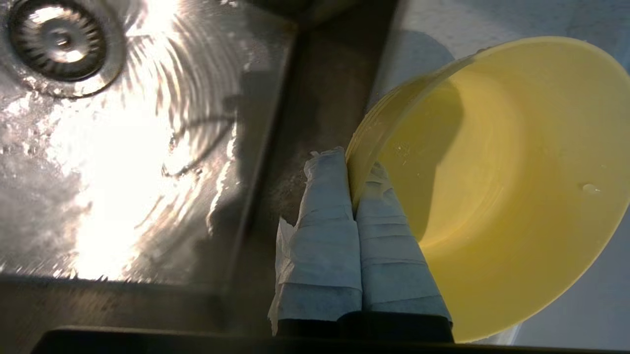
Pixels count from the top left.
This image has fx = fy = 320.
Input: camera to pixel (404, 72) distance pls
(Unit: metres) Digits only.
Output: 0.23
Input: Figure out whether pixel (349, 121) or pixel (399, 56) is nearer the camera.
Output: pixel (399, 56)
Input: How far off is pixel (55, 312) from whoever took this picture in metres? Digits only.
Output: 0.35
